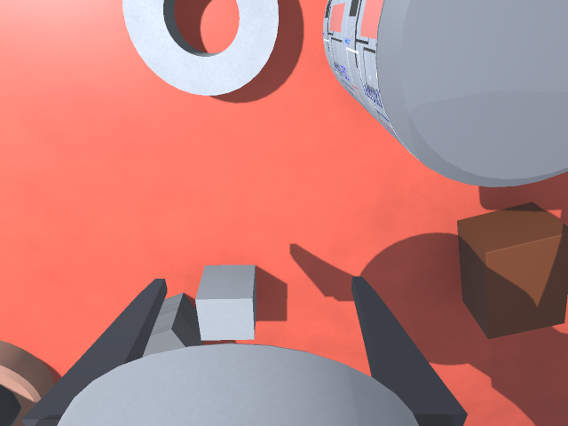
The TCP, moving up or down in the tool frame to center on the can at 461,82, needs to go 0.08 m up.
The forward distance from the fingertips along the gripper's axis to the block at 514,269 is 0.05 m.
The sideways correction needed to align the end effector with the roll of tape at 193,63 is 0.03 m to the left.
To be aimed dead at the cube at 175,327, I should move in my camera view down.
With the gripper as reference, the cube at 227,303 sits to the left.
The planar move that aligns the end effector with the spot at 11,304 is 0.18 m to the left and 0.08 m down.
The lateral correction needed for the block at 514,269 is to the right.
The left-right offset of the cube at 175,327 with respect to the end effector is 0.06 m to the left.
